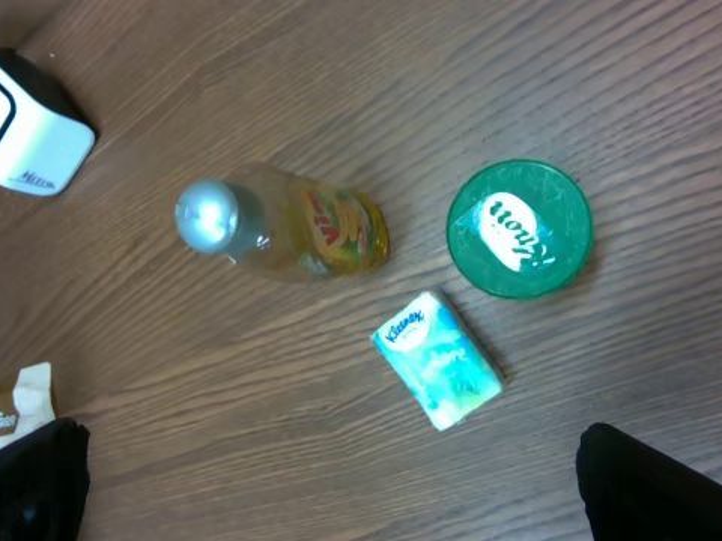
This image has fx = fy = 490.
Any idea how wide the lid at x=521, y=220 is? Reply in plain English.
It measures about 2.5 in.
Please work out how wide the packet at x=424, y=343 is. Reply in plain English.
Somewhere near 1.9 in.
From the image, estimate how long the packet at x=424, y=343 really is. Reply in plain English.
I make the packet at x=424, y=343 about 2.8 in.
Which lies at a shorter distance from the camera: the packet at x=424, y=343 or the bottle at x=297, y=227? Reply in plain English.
It looks like the bottle is nearer.
